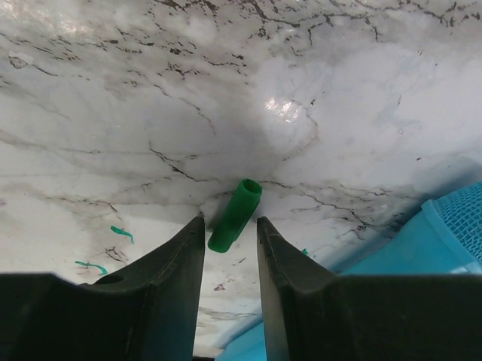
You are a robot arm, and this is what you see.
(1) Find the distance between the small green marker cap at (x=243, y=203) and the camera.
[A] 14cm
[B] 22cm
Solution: A
